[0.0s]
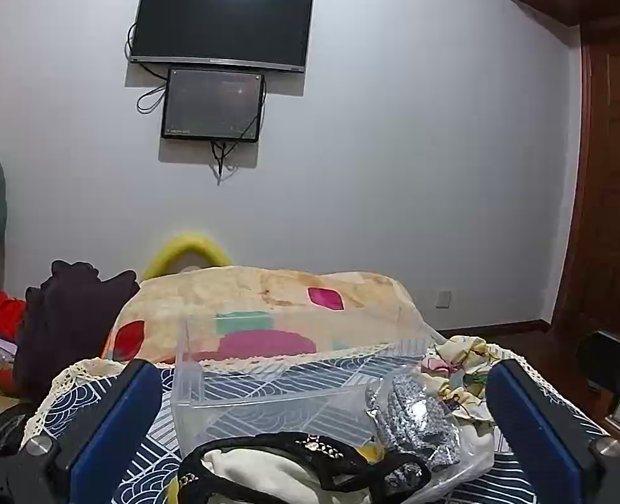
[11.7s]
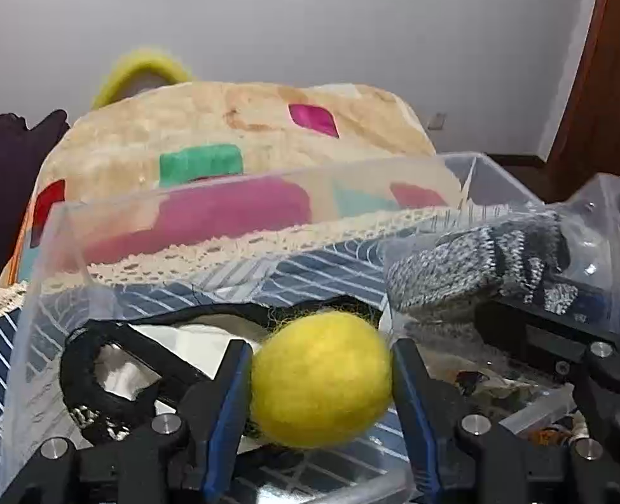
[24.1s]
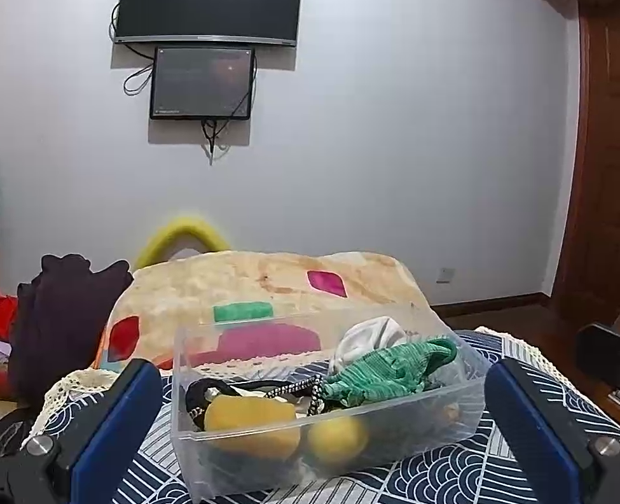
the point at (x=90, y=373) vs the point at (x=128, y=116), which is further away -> The point at (x=128, y=116)
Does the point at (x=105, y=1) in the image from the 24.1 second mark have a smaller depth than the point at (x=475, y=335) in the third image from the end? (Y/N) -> Y
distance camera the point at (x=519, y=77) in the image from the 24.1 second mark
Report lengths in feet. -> 6 feet
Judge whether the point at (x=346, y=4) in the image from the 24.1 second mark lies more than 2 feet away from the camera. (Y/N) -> Y
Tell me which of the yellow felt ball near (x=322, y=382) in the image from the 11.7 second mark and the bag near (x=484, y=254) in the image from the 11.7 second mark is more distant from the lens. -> The bag
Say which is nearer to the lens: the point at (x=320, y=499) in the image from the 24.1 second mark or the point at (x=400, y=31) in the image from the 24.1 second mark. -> The point at (x=320, y=499) in the image from the 24.1 second mark
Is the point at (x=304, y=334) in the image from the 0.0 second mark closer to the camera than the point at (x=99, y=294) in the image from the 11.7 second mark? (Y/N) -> N
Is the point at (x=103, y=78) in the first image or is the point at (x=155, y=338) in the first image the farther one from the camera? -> The point at (x=103, y=78) in the first image
